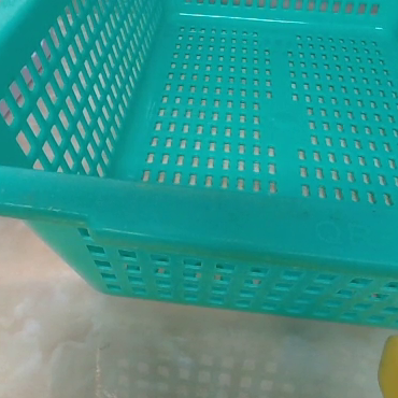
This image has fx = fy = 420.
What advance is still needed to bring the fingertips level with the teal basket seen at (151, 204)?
1.4 cm forward.
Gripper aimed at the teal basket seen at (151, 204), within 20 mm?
no
